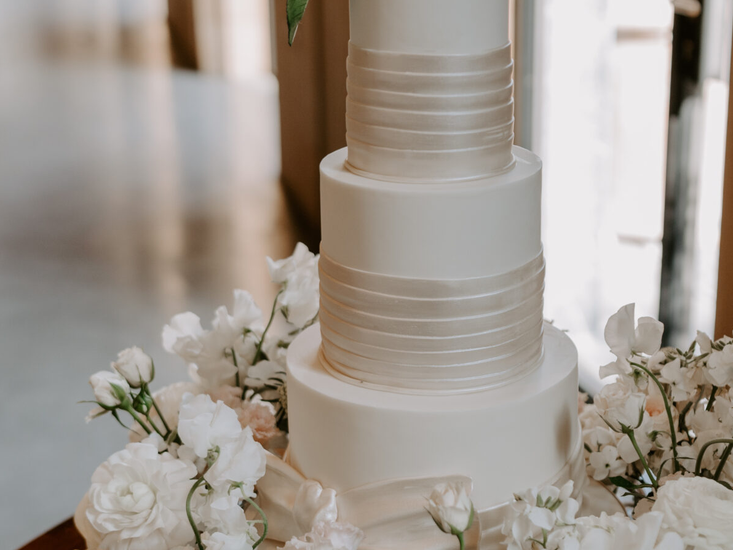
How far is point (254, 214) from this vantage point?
5047 mm

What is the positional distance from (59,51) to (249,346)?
22.6ft

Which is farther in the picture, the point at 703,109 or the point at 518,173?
the point at 703,109

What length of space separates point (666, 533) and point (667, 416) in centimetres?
31

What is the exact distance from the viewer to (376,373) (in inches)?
47.8

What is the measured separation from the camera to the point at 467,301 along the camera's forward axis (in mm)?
1173

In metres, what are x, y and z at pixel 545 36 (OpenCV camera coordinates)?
(0.47, -0.63, 3.38)

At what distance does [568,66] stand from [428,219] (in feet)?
7.40

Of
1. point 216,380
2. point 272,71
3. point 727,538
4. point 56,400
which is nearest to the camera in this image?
point 727,538

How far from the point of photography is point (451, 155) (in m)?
1.18

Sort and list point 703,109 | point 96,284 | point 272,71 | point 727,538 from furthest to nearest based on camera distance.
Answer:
point 272,71, point 96,284, point 703,109, point 727,538

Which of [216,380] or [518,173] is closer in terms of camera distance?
[518,173]

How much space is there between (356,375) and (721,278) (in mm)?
1212

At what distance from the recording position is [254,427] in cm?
140

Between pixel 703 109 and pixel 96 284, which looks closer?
pixel 703 109

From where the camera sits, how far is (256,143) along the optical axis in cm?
601

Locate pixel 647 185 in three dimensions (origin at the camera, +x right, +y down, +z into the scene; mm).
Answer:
(692, -221, 3125)

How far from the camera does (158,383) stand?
357 cm

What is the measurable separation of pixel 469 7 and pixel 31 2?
8913mm

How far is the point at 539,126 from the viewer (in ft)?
11.4

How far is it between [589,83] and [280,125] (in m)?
2.12

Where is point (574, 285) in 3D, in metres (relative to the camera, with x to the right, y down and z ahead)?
(0.57, 0.03, 3.48)

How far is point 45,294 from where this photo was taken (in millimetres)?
4350
